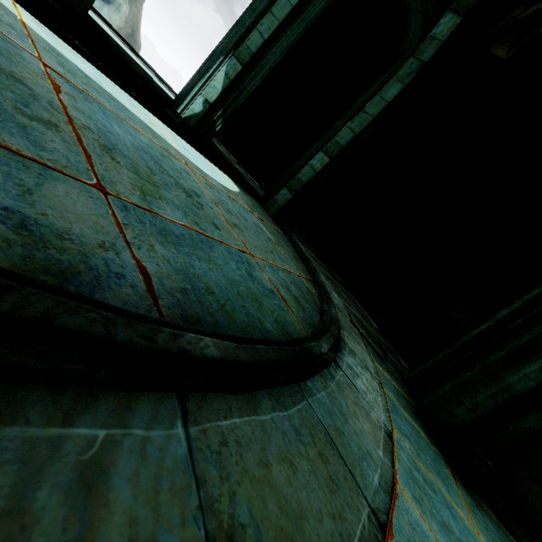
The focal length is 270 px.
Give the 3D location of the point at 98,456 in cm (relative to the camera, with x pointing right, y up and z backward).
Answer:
(-36, -39, -57)

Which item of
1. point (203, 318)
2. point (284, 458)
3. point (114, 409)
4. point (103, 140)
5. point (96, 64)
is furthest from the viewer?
point (96, 64)

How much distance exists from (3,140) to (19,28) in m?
2.07

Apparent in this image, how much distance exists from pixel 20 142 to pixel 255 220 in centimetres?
355

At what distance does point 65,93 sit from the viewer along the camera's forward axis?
202 centimetres

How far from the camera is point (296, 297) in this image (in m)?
3.11

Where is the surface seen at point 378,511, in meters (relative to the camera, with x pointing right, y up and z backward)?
(0.49, -1.09, -1.24)

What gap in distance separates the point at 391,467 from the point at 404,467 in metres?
0.25

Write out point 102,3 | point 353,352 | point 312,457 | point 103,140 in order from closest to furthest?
point 312,457 → point 103,140 → point 353,352 → point 102,3

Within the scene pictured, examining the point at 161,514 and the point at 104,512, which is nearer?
the point at 104,512

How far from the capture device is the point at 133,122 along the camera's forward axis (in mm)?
2945

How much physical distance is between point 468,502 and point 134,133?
4.67 metres

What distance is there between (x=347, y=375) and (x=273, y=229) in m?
3.91

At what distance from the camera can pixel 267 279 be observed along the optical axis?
107 inches

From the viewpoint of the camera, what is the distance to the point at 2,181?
0.97 m

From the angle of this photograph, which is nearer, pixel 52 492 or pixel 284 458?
pixel 52 492

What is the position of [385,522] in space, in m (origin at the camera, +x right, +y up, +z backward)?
(0.51, -1.13, -1.22)

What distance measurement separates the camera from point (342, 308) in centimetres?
486

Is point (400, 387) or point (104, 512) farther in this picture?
point (400, 387)

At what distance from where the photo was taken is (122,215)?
4.71 feet

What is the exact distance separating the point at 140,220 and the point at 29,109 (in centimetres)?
81

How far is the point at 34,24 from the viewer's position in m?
2.65

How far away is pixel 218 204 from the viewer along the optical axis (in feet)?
10.9
